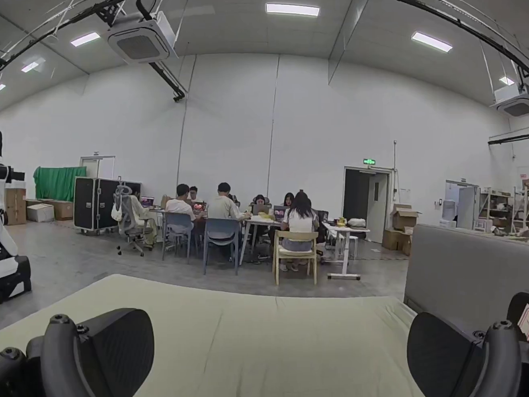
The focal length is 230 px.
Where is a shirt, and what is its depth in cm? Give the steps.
Position in the image: (222, 207)
Edge pixels: (207, 206), (237, 208)
Size in pixels = sqrt((237 - 207)**2 + (208 - 206)**2) = 30 px
Actual size ~ 44.1 cm
Distance from the camera = focal length * actual size / size in pixels = 230 * 44.1 / 30 = 338.1 cm
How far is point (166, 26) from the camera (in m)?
2.484
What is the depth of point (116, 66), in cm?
580.4
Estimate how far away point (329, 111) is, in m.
6.144
